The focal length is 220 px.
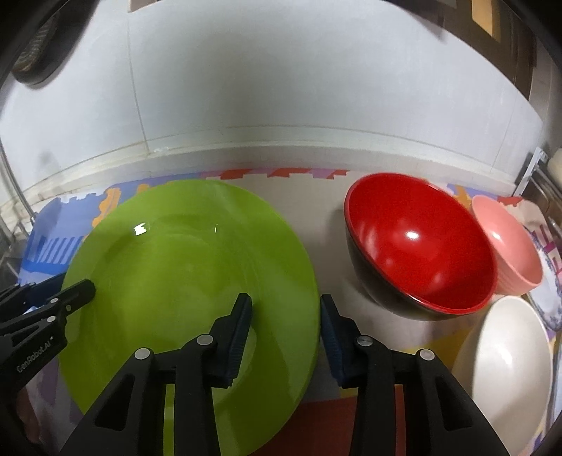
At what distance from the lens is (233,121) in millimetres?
218

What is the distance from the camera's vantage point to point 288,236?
12.9 cm

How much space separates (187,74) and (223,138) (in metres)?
0.092

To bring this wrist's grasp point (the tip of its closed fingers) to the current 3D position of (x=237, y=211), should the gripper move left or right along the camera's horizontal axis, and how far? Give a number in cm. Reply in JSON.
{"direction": "left", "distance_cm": 3.3}

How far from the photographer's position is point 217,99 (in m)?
0.195

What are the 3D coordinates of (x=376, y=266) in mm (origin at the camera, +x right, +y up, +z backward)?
(44, -12, -96)

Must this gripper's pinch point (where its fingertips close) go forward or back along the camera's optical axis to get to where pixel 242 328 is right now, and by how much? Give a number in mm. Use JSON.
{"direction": "back", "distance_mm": 37}

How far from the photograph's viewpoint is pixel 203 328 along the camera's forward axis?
124mm

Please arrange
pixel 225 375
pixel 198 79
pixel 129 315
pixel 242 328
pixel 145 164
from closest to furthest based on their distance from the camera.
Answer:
pixel 225 375, pixel 242 328, pixel 129 315, pixel 198 79, pixel 145 164

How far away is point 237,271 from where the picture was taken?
136 mm

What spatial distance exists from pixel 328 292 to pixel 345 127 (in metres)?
0.196

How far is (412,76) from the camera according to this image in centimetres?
17.0

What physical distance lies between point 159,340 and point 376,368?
0.133 m

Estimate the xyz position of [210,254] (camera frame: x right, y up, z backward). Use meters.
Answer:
(-0.052, -0.009, -0.146)

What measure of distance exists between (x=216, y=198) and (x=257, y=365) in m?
0.113

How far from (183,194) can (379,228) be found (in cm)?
15.8

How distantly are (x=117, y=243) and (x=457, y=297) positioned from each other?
267 millimetres

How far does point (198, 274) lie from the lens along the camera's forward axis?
141 millimetres

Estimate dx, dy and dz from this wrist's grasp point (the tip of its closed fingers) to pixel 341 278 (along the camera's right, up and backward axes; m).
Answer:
(0.043, 0.008, -0.034)

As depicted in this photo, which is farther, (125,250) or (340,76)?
(340,76)

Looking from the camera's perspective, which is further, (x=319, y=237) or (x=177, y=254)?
(x=319, y=237)

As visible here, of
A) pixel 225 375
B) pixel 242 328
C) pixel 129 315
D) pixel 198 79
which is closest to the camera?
pixel 225 375

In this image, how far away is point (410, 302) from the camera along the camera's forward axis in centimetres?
8.7

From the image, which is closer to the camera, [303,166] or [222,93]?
[222,93]

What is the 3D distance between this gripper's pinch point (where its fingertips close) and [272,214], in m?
0.055

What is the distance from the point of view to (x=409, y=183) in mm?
154

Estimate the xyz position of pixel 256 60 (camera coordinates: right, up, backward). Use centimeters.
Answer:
(-2.9, 18.8, -16.5)
